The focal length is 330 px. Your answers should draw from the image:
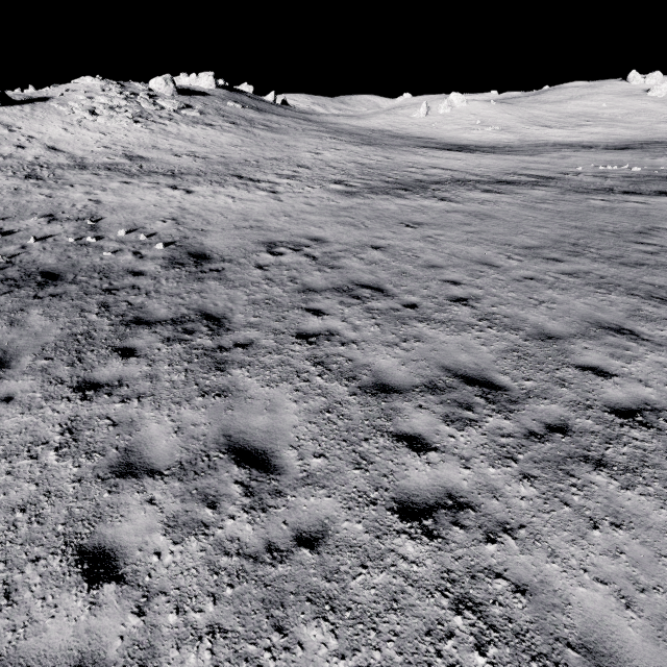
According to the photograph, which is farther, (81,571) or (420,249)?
(420,249)

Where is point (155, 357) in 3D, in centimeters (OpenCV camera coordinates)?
(-353, 49, 663)

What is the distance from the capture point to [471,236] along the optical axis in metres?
12.7

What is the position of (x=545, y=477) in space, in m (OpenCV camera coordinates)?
(2.88, 1.96, 4.54)

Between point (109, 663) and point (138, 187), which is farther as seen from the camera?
point (138, 187)

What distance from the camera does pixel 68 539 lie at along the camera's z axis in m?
3.88

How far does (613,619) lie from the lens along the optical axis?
3.29m

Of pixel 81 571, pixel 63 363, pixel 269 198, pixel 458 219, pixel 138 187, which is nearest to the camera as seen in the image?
pixel 81 571

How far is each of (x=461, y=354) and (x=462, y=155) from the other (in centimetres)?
3164

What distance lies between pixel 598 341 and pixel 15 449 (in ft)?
35.0

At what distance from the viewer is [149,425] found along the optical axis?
525 centimetres

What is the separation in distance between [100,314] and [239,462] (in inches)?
229

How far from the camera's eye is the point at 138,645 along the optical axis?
3.12 m

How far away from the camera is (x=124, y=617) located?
3295 millimetres

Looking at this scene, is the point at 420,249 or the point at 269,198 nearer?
the point at 420,249

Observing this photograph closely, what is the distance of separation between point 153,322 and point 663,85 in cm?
10996

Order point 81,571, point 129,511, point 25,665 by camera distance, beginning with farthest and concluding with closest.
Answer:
point 129,511 → point 81,571 → point 25,665

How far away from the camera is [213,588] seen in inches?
138

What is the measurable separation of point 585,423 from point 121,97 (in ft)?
164

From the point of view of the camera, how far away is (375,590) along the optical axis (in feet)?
11.4

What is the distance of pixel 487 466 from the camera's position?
4676 mm

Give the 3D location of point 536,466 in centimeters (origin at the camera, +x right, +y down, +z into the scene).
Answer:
(284, 186, 468)

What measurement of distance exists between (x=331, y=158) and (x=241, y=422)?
89.1 feet
